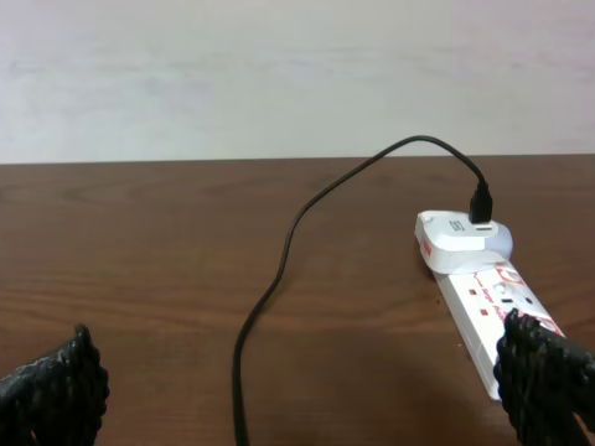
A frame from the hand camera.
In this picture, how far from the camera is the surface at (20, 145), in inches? 24.1 in
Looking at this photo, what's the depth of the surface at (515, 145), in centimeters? 60.9 cm
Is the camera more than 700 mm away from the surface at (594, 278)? no
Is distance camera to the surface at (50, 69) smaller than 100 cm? yes
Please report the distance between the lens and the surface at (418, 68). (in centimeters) 55.0 cm
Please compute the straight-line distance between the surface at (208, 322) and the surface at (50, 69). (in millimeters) 459 mm
